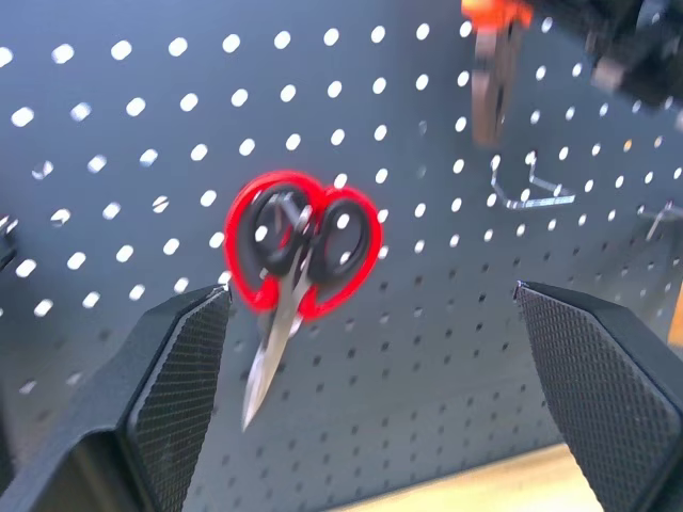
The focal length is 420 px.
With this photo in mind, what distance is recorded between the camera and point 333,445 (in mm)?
304

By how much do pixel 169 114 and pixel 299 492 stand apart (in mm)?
272

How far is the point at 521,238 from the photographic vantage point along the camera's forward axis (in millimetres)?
269

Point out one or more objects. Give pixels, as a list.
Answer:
- bare hook (537,202)

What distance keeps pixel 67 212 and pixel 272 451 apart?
0.651ft

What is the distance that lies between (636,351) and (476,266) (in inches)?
8.03

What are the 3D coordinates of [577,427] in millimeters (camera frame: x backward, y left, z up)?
(-80, -46, -33)

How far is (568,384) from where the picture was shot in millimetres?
84

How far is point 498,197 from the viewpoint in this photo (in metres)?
0.25

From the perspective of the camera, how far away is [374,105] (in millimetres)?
222

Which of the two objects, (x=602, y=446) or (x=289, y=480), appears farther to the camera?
(x=289, y=480)

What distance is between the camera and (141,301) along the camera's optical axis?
9.13 inches

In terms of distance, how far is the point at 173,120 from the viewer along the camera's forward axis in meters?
0.20

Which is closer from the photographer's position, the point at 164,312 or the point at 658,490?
the point at 658,490

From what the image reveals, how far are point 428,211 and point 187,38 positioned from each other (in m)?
0.15

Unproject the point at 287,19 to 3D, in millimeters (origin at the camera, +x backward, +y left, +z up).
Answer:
(-200, 25, 114)

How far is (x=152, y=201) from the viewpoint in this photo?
0.704 feet

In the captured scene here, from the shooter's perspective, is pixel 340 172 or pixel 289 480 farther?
pixel 289 480
